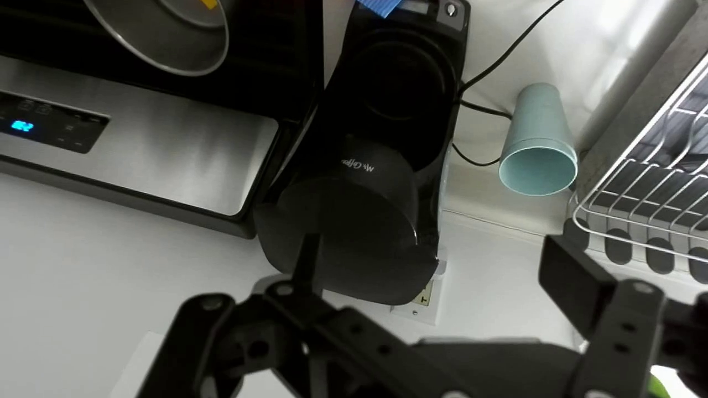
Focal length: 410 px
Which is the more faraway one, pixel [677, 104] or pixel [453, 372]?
Probably pixel [677, 104].

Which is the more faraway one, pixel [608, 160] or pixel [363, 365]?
Probably pixel [608, 160].

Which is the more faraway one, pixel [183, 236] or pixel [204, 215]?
Probably pixel [183, 236].

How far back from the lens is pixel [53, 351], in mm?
Somewhere near 492 mm.

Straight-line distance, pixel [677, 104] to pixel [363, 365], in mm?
About 478 mm apart.

